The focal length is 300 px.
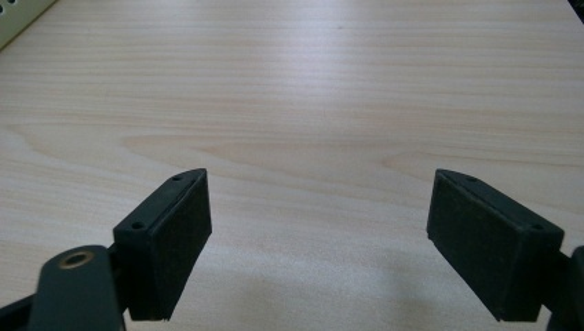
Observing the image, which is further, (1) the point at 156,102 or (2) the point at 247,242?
(1) the point at 156,102

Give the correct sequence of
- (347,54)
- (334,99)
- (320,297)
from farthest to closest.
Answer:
(347,54), (334,99), (320,297)

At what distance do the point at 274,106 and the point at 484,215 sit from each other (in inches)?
5.09

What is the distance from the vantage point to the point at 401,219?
0.132 metres

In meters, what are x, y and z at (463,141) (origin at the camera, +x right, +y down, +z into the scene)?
(0.088, -0.012, 0.153)

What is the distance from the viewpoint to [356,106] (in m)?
0.173

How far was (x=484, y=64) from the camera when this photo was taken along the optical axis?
183 mm

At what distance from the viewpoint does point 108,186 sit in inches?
6.19

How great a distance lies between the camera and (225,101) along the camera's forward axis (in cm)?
18.5

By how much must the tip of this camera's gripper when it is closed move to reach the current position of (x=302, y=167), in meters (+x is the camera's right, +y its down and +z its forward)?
(-0.003, -0.005, 0.040)

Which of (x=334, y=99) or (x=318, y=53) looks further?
(x=318, y=53)

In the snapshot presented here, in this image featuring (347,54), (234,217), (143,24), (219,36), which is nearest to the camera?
(234,217)

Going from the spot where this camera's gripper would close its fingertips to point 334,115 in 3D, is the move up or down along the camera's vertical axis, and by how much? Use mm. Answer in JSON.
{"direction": "up", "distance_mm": 35}

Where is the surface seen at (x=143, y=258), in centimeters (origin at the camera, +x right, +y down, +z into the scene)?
(-3.2, 2.0, 6.5)

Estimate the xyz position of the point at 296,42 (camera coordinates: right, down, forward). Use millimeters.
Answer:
(4, -88, 213)

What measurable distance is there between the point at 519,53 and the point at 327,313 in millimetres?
195

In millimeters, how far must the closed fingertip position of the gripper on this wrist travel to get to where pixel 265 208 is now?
39

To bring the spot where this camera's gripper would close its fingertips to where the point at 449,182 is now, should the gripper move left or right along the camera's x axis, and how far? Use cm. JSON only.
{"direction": "right", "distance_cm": 3.7}

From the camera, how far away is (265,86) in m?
0.190

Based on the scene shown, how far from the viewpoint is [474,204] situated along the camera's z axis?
0.076 metres

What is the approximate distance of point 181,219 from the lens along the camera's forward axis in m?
0.077

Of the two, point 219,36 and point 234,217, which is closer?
point 234,217

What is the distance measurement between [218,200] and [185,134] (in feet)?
0.167

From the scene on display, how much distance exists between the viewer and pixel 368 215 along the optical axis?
135mm

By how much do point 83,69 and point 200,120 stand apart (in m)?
0.116

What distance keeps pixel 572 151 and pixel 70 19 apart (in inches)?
14.64

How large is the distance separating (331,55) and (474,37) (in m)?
0.096
